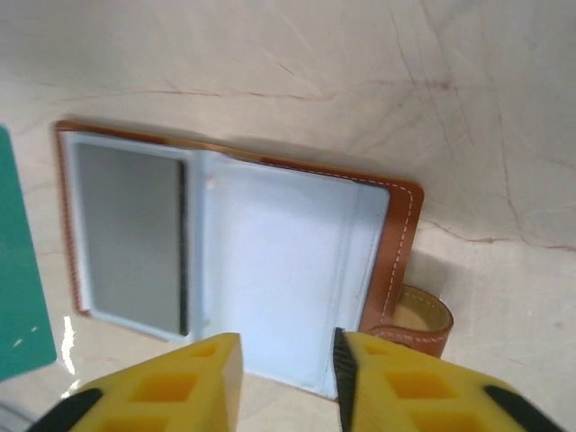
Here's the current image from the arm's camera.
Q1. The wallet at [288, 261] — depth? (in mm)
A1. About 135 mm

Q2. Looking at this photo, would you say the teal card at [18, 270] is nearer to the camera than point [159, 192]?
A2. Yes

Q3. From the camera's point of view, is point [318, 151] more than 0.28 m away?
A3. No

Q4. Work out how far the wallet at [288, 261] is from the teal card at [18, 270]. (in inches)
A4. About 3.4 in

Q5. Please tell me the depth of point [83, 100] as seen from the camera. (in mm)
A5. About 152 mm

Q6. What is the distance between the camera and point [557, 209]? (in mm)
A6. About 111 mm

